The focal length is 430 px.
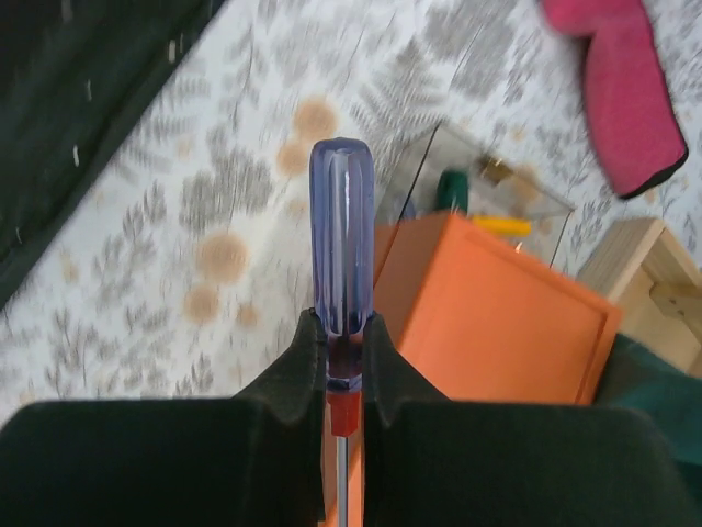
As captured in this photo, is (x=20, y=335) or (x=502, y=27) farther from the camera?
(x=502, y=27)

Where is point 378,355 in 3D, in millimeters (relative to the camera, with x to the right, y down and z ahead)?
(7, 21, 105)

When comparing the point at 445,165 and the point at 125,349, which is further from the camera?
the point at 445,165

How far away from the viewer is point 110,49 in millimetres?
332

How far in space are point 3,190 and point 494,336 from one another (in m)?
0.36

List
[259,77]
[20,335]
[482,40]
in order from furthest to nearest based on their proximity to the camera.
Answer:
[482,40], [259,77], [20,335]

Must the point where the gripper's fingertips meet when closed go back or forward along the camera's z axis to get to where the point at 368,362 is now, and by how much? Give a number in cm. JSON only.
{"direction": "back", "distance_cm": 4.9}

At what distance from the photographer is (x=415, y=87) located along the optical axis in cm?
41.8

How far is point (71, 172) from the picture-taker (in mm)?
324

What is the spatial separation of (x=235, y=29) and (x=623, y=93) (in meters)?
0.44

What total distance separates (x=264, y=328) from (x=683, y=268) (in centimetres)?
46.2

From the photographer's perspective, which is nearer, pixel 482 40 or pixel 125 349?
pixel 125 349

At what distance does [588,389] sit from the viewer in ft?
0.98

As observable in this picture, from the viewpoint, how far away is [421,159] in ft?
1.38

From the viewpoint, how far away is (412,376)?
0.304 feet

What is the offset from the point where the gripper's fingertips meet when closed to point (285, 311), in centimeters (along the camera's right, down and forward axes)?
(-5.6, 1.8, 22.9)

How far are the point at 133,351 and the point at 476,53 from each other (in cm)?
42.9

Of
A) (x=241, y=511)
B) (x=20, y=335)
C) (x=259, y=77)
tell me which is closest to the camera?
(x=241, y=511)

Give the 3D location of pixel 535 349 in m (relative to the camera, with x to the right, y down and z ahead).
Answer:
(0.123, 0.054, 0.287)

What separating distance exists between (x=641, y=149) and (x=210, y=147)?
0.49 meters

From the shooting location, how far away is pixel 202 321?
0.36 meters

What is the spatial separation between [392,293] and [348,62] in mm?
233

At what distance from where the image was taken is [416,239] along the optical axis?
29.3 centimetres

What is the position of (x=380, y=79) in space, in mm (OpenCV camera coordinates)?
(27, -178, 406)

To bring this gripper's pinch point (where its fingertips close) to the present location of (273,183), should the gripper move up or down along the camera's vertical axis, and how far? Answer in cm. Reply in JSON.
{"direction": "up", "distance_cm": 9.2}

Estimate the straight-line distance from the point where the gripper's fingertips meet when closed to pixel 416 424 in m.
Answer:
0.12

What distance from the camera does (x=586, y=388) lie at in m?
0.30
